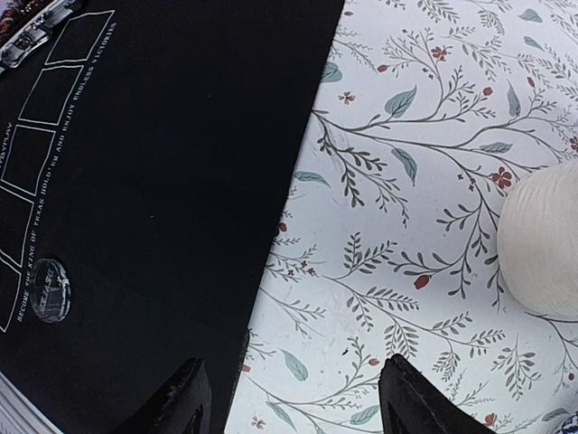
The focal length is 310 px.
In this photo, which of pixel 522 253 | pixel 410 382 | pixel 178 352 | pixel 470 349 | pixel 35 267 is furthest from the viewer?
pixel 35 267

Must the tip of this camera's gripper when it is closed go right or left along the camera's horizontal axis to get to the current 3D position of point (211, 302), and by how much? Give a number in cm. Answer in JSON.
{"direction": "left", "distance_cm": 5.5}

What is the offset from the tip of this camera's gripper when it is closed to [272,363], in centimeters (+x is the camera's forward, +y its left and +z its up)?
(9.5, 1.4, -4.6)

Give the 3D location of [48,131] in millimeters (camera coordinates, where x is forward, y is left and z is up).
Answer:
(248, 258, 89)

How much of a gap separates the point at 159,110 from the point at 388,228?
196 mm

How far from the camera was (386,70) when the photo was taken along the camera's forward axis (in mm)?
202

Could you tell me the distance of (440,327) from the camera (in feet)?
0.575

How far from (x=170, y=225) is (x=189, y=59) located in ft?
0.459

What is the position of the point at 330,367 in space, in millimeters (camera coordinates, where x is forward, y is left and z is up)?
(183, -25, -99)

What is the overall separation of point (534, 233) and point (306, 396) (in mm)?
173

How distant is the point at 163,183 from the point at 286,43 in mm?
143

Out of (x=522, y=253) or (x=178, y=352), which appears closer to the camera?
(x=522, y=253)

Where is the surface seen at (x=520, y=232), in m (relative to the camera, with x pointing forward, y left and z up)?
(0.144, -0.133, -0.010)

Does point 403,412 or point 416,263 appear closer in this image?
point 403,412

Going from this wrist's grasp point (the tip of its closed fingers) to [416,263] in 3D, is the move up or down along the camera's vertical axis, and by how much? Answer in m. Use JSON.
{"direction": "up", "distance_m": 0.022}

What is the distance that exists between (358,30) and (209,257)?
20.5 cm

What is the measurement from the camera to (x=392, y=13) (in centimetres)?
20.7

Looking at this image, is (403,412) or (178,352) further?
(178,352)

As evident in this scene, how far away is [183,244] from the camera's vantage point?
0.676 feet

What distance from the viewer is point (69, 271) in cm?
22.0

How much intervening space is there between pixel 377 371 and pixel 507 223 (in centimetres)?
12.6

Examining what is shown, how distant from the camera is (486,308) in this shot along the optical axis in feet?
0.562

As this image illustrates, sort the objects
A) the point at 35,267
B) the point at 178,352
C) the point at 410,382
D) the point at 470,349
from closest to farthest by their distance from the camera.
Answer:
1. the point at 410,382
2. the point at 470,349
3. the point at 178,352
4. the point at 35,267

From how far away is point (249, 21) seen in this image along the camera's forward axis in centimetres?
22.4

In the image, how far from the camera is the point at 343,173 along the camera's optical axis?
19.7cm

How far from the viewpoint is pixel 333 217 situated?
0.195m

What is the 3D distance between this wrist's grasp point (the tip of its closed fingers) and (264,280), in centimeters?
10.5
